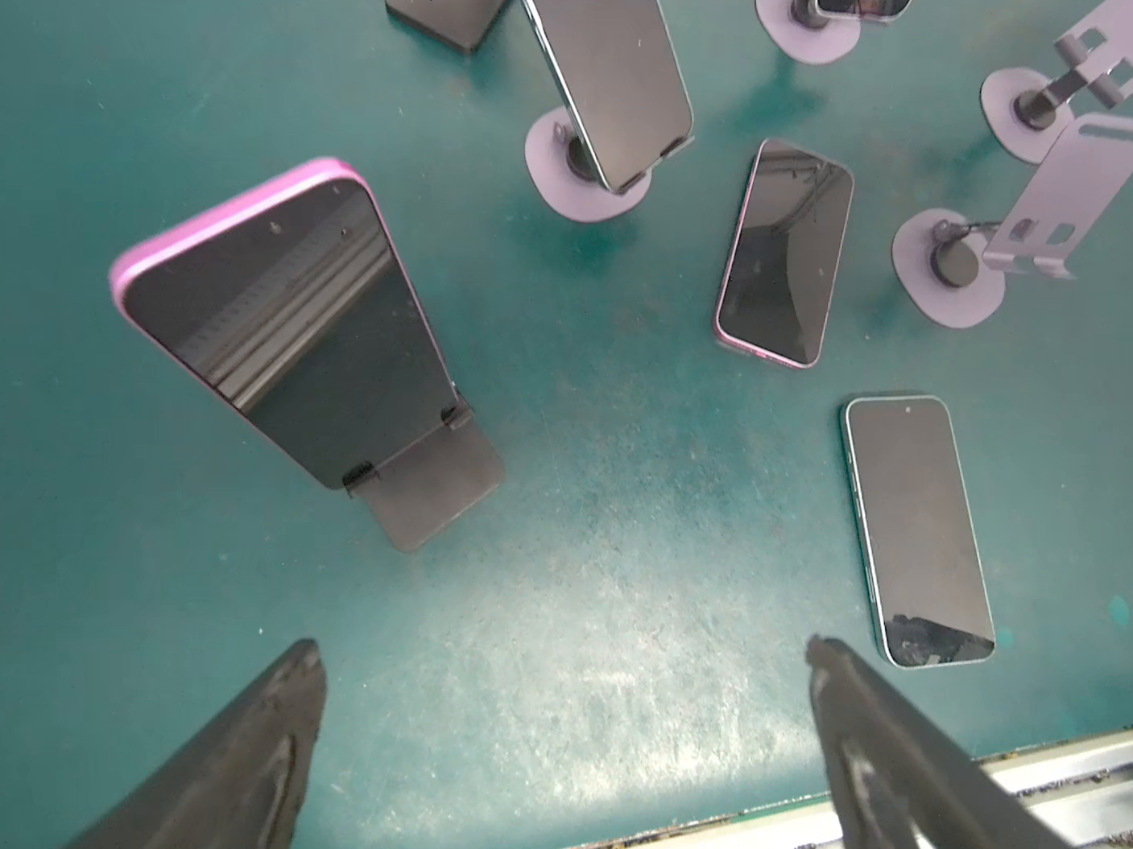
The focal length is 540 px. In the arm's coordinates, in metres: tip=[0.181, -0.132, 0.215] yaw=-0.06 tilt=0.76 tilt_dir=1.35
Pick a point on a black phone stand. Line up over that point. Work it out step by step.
Black phone stand: at (440, 490)
Spot straight below the gripper: (502, 582)
Offset right in the picture ≈ -0.034 m
Offset up in the picture ≈ 0.046 m
Picture right, in the arm's axes = (cos(yaw), sin(yaw)) = (cos(-0.06), sin(-0.06)) = (0.998, -0.060)
Picture up, in the arm's axes = (-sin(yaw), cos(yaw)) = (0.060, 0.998)
Move = offset right × picture right + offset up × picture up = -0.034 × (0.998, -0.060) + 0.046 × (0.060, 0.998) = (-0.031, 0.048) m
Target = tip + move = (0.181, -0.132) + (-0.031, 0.048) = (0.150, -0.084) m
Length of the move = √((-0.031)² + 0.048²) = 0.057 m
Lined up to begin with (within 0.02 m)? 0.057 ≥ 0.02, so no
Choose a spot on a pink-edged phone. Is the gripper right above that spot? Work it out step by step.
Pink-edged phone: at (285, 323)
Spot straight below the gripper: (502, 582)
Offset right in the picture ≈ -0.076 m
Offset up in the picture ≈ 0.084 m
Picture right, in the arm's axes = (cos(yaw), sin(yaw)) = (cos(-0.06), sin(-0.06)) = (0.998, -0.060)
Picture up, in the arm's axes = (-sin(yaw), cos(yaw)) = (0.060, 0.998)
Move = offset right × picture right + offset up × picture up = -0.076 × (0.998, -0.060) + 0.084 × (0.060, 0.998) = (-0.071, 0.088) m
Target = tip + move = (0.181, -0.132) + (-0.071, 0.088) = (0.110, -0.044) m
Length of the move = √((-0.071)² + 0.088²) = 0.113 m
Lined up (within 0.02 m)? 0.113 ≥ 0.02, so no
